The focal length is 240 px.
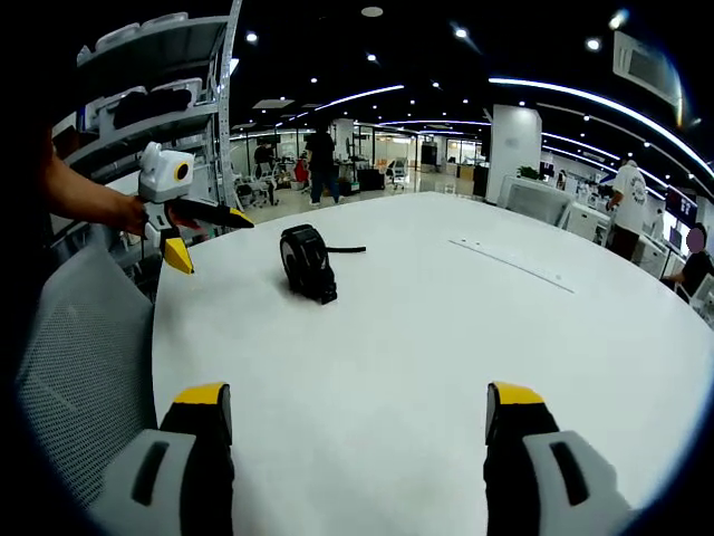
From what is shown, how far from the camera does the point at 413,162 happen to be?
18.303 feet

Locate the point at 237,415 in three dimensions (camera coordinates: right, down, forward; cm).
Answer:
(-10.6, 11.8, 15.4)

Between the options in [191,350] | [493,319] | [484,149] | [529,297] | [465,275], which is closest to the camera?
[191,350]

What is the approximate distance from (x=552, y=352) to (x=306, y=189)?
5.669 meters

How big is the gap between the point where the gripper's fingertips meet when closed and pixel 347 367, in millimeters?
90

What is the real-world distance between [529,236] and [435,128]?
6.295m

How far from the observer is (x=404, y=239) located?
0.499 meters

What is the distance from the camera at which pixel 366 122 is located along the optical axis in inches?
218.30

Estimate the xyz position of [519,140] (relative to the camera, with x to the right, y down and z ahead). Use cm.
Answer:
(359.6, -310.5, 383.8)

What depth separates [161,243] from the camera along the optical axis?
7.22 inches

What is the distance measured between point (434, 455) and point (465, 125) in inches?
272.32

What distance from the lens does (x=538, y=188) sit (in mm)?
839

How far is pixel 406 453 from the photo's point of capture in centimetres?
13.4

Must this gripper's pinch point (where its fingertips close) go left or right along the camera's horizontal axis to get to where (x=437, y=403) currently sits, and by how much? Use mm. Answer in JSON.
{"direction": "right", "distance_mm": 60}

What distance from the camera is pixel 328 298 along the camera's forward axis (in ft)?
0.983

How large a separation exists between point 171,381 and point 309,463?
170 millimetres

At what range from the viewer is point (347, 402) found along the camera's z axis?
177 mm

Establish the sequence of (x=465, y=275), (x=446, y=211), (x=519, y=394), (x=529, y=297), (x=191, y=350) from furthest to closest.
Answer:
1. (x=446, y=211)
2. (x=465, y=275)
3. (x=529, y=297)
4. (x=191, y=350)
5. (x=519, y=394)

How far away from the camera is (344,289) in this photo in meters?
0.328

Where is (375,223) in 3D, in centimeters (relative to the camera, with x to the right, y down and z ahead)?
(3.5, -13.3, 59.2)

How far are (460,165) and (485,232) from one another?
19.508ft

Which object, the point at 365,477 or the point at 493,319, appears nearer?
the point at 365,477

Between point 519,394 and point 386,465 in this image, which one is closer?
point 519,394

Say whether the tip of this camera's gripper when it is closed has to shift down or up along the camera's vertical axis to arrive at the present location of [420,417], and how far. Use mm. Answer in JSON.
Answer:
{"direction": "down", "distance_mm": 52}

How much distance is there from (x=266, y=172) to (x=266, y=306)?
6051mm

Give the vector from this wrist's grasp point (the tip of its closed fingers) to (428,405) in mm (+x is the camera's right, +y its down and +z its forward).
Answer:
(52, 47, 46)
